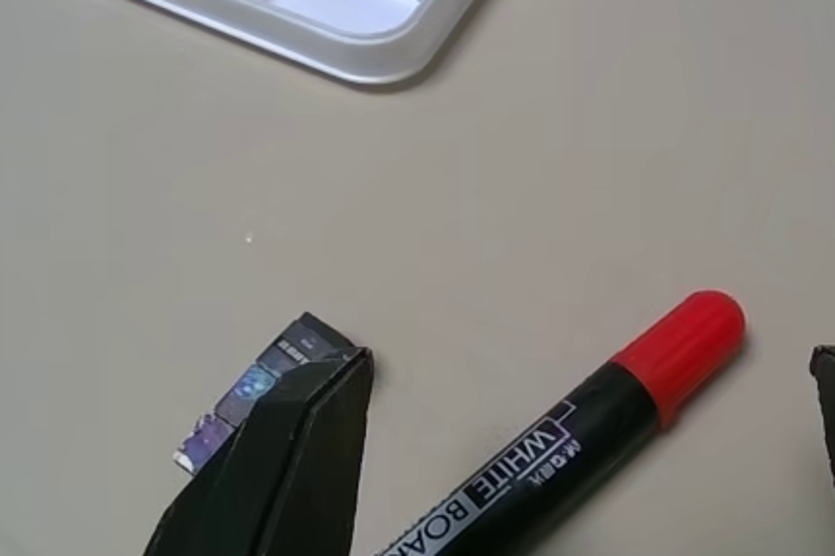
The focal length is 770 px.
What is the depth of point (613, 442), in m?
0.16
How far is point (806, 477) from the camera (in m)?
0.16
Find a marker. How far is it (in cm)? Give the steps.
Location: (632, 398)
Edges: (485, 467), (538, 528)
Apparent size = √((538 - 485)² + (528 - 467)²) = 81 px
True size ≈ 1.6 cm
Depth = focal length · true size / apparent size = 770 · 1.6 / 81 = 15.2 cm
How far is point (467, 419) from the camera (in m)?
0.17
